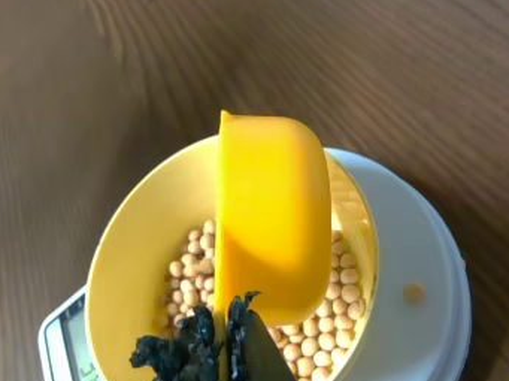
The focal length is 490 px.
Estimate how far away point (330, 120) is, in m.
0.297
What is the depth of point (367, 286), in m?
0.162
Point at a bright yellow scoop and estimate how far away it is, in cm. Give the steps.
Position in the image: (273, 236)
Edges: (216, 217), (326, 221)
Apparent size = √((326 - 216)² + (221 - 217)²) = 110 px
Real size ≈ 3.0 cm
Distance from the camera = focal length · real size / apparent size = 490 · 3.0 / 110 = 13.4 cm
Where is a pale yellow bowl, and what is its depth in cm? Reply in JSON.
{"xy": [167, 206], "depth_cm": 22.6}
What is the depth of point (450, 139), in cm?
25.5
